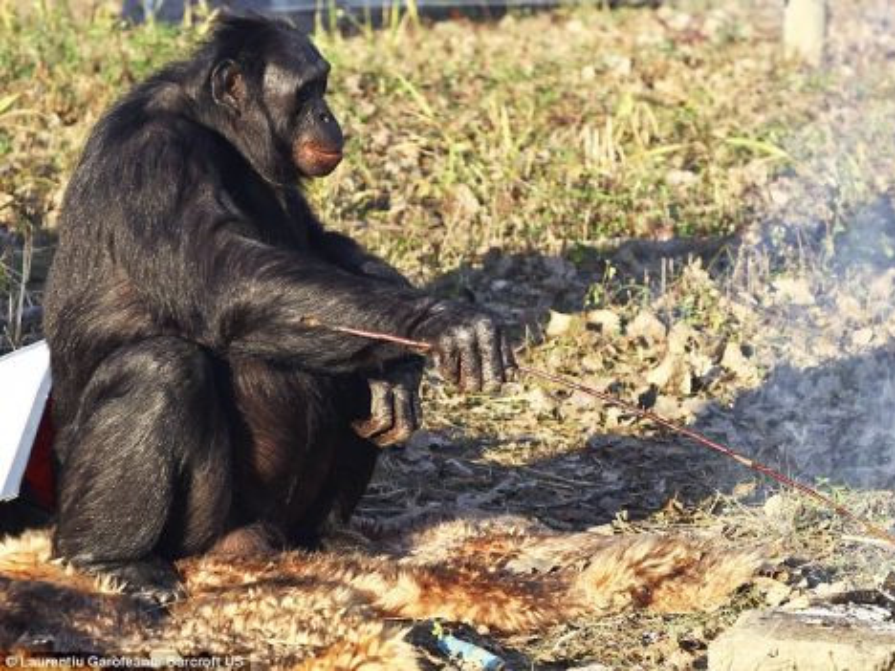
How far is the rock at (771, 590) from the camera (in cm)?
524.6
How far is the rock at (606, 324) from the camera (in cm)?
757.4
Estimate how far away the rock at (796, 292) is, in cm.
774.2
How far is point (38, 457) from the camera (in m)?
5.539
